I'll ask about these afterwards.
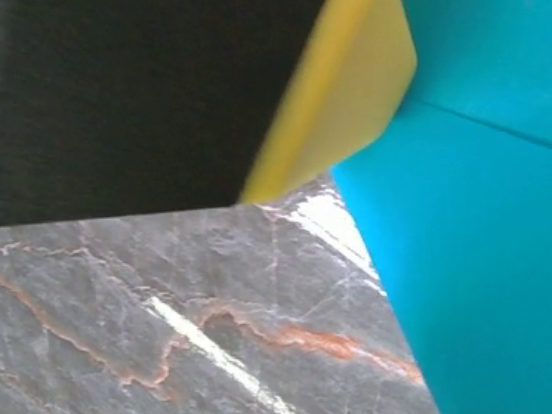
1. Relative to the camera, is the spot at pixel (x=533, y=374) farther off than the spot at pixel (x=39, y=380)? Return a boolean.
False
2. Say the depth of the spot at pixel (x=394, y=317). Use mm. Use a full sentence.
The spot at pixel (x=394, y=317) appears at a camera distance of 116 mm.
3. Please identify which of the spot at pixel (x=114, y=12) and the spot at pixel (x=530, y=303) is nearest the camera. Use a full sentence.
Of the two, the spot at pixel (x=114, y=12) and the spot at pixel (x=530, y=303), the one nearest the camera is the spot at pixel (x=114, y=12).
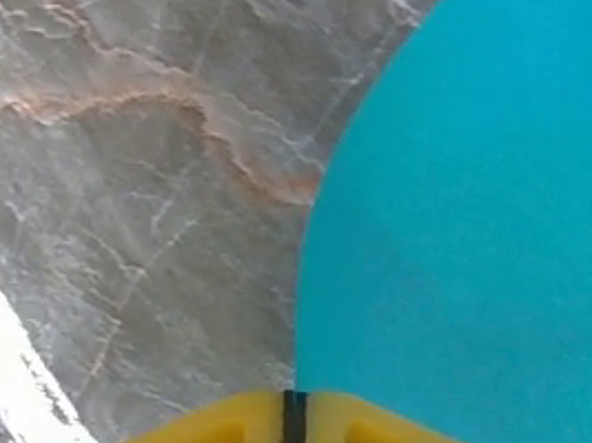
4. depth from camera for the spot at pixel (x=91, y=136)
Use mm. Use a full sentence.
Relative to the camera, the spot at pixel (x=91, y=136) sits at a depth of 123 mm.
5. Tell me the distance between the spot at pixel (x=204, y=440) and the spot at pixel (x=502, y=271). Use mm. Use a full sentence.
Between the spot at pixel (x=204, y=440) and the spot at pixel (x=502, y=271), the distance is 61 mm.
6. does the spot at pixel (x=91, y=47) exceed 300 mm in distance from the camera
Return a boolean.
False
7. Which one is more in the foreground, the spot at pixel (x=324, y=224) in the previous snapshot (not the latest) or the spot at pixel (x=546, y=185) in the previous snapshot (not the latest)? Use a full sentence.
Of the spot at pixel (x=546, y=185) in the previous snapshot (not the latest) and the spot at pixel (x=324, y=224) in the previous snapshot (not the latest), the one nearer the lens is the spot at pixel (x=546, y=185) in the previous snapshot (not the latest).
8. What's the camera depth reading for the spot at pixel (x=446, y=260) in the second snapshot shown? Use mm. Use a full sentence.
The estimated depth of the spot at pixel (x=446, y=260) in the second snapshot shown from the camera is 127 mm.
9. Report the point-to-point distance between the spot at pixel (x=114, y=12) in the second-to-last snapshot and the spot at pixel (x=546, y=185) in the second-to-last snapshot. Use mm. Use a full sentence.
Between the spot at pixel (x=114, y=12) in the second-to-last snapshot and the spot at pixel (x=546, y=185) in the second-to-last snapshot, the distance is 70 mm.
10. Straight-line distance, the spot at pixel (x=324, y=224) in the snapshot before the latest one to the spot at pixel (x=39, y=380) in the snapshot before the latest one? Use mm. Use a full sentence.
The straight-line distance between the spot at pixel (x=324, y=224) in the snapshot before the latest one and the spot at pixel (x=39, y=380) in the snapshot before the latest one is 151 mm.
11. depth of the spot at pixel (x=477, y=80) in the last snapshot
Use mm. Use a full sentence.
Relative to the camera, the spot at pixel (x=477, y=80) in the last snapshot sits at a depth of 121 mm.
